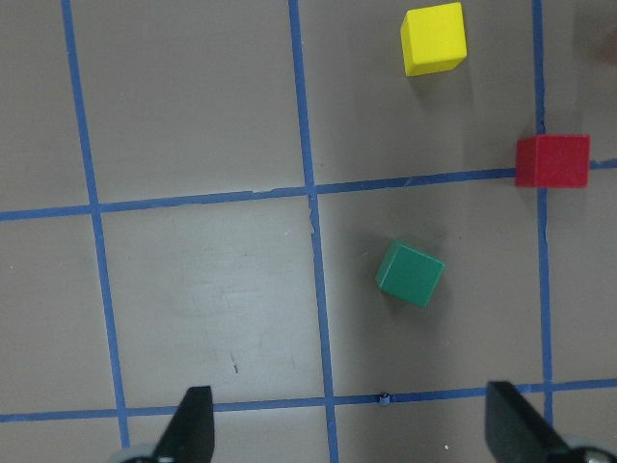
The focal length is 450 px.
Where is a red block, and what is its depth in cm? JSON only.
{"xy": [551, 161], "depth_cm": 41.7}
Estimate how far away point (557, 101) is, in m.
0.458
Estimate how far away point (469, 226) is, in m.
0.475
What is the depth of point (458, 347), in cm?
49.0
